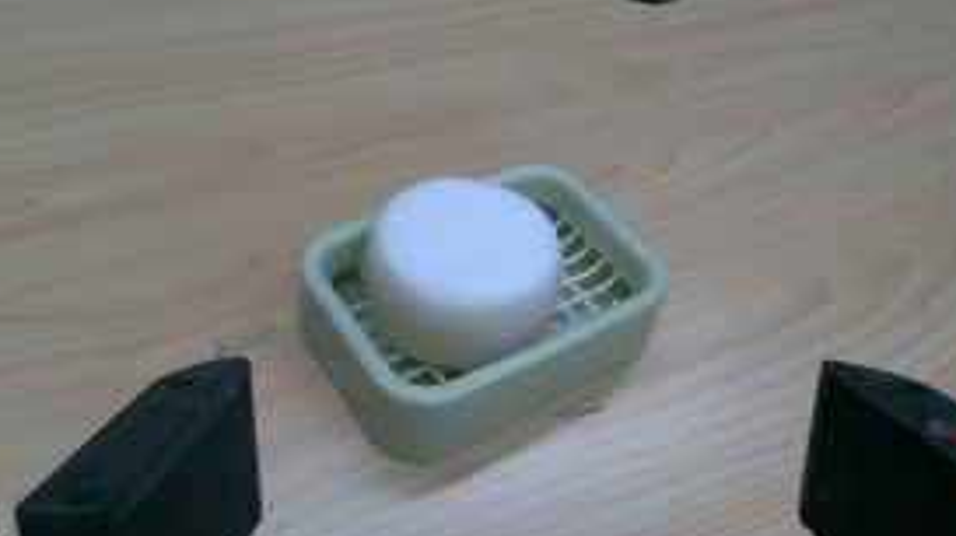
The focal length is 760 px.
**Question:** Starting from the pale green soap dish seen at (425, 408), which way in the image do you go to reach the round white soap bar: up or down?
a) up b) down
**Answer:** a)

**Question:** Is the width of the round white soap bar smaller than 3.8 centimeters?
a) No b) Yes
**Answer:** a)

